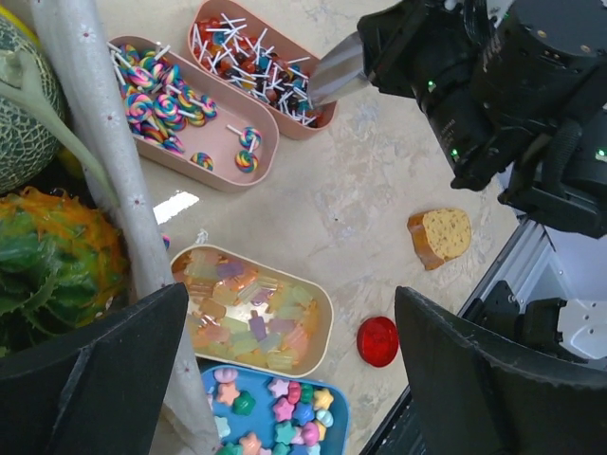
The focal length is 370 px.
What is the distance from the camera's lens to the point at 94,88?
193mm

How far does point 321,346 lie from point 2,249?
0.307 m

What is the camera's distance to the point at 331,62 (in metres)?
0.402

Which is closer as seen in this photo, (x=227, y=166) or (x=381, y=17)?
(x=381, y=17)

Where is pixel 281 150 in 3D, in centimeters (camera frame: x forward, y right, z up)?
(46.2, -3.6, 10.0)

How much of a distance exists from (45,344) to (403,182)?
1.763ft

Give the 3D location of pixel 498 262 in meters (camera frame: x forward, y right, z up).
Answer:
(0.673, 0.346, -0.058)

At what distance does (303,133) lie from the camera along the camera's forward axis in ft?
1.459

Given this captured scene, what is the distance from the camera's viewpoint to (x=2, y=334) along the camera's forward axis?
0.158m

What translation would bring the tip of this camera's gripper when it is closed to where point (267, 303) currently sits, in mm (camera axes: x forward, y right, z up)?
(266, -38, -58)

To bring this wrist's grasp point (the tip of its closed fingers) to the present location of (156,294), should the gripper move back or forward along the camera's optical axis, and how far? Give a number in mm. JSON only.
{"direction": "back", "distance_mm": 23}

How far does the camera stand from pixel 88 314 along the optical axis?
19.6 centimetres

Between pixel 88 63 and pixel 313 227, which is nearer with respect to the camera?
pixel 88 63

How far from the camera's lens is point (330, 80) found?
40.6cm

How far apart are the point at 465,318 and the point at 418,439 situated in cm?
20.2

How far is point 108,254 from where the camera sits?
0.220m

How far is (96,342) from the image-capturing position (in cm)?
8.5

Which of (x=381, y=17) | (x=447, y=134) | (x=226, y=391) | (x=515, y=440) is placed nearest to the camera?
(x=515, y=440)

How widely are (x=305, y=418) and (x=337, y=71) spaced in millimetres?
375

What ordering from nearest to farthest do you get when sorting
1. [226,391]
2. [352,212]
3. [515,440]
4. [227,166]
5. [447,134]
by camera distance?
[515,440] → [447,134] → [226,391] → [227,166] → [352,212]

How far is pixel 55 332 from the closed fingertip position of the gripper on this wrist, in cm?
11.7

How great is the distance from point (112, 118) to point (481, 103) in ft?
0.711

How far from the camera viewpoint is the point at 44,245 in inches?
7.40

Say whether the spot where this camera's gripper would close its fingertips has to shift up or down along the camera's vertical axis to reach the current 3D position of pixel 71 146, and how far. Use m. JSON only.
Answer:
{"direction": "up", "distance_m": 0.066}

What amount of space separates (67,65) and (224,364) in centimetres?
26.8

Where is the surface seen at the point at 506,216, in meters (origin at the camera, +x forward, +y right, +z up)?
(0.709, 0.381, 0.027)

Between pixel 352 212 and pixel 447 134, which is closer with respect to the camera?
pixel 447 134
